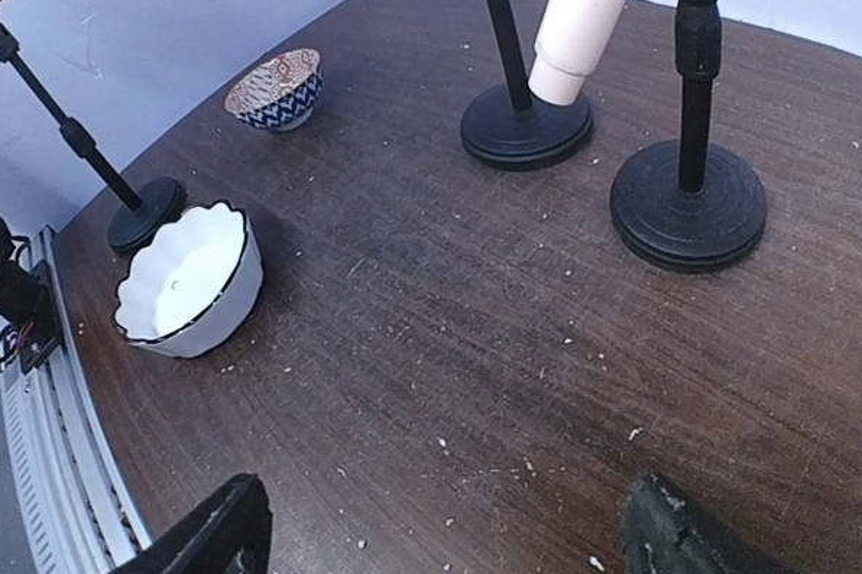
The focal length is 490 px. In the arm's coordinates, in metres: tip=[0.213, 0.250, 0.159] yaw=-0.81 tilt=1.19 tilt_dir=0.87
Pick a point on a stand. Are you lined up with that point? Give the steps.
Stand: at (687, 201)
Where the gripper would land if lowered vertically: (530, 562)
Error right in the picture ≈ 0.128 m
Error up in the picture ≈ 0.188 m
Picture right, in the arm's axes = (cos(yaw), sin(yaw)) = (cos(-0.81), sin(-0.81)) = (0.689, -0.724)
Picture up, in the arm's axes = (-sin(yaw), cos(yaw)) = (0.724, 0.689)
Move = error right × picture right + error up × picture up = 0.128 × (0.689, -0.724) + 0.188 × (0.724, 0.689) = (0.224, 0.037) m
New position = tip + move = (0.213, 0.250) + (0.224, 0.037) = (0.437, 0.287) m
Length of the move = √(0.224² + 0.037²) = 0.227 m
Lined up (within 0.02 m)? 0.227 ≥ 0.02, so no
